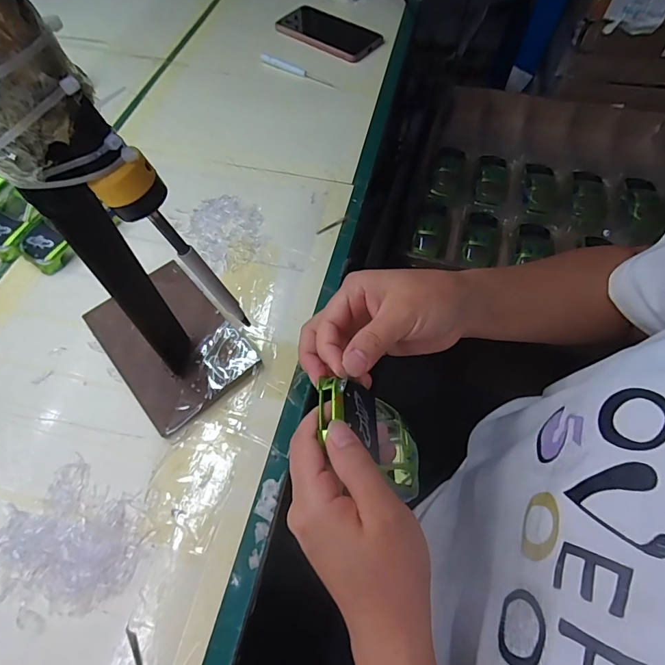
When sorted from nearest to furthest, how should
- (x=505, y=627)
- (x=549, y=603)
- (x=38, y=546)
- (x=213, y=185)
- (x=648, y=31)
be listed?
(x=549, y=603), (x=505, y=627), (x=38, y=546), (x=213, y=185), (x=648, y=31)

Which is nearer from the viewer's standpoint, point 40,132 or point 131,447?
point 40,132

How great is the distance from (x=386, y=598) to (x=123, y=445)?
240mm

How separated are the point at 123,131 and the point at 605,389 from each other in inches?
23.13

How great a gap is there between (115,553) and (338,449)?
198mm

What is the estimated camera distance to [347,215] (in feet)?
1.484

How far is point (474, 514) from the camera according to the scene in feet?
1.079

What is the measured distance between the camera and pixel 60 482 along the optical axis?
1.035 feet

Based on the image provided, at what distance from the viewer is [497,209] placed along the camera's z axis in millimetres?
688

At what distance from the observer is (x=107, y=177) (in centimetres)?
17.1

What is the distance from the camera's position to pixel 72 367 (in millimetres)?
362

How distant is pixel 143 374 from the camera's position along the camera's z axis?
0.353 metres

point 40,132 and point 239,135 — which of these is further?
point 239,135

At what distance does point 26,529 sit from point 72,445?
0.206 feet

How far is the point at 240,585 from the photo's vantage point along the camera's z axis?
0.287 meters

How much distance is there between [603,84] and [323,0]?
52.6cm

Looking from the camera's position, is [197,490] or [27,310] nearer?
[197,490]

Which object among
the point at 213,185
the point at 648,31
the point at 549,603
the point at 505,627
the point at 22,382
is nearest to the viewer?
the point at 549,603

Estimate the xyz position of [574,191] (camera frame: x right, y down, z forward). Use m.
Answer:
(0.399, -0.235, 0.693)

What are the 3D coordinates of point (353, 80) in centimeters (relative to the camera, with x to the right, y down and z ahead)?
(2.9, -35.8, 57.5)

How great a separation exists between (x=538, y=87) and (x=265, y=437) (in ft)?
3.194

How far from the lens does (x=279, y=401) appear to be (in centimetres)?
35.1

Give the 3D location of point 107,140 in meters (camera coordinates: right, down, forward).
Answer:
(-0.093, -0.079, 0.163)
